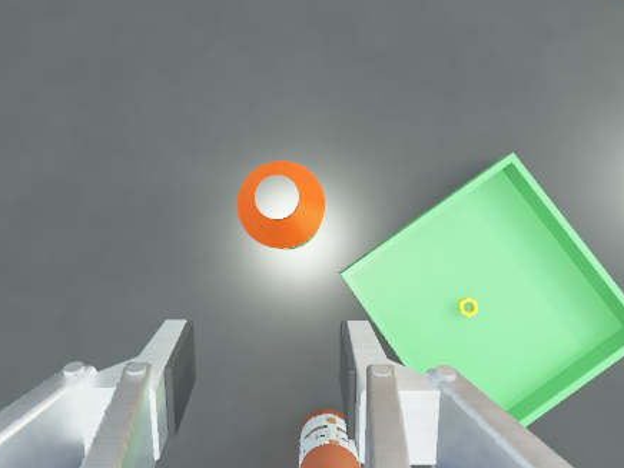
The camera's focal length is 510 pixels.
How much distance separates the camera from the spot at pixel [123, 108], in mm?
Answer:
About 515 mm.
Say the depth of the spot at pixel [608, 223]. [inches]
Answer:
About 20.3 in.
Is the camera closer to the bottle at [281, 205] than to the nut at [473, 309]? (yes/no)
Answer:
Yes.
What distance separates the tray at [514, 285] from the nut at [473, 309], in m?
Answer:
About 0.048 m.
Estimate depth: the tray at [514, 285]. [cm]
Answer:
About 50.9 cm.
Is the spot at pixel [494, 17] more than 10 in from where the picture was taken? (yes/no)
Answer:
Yes.
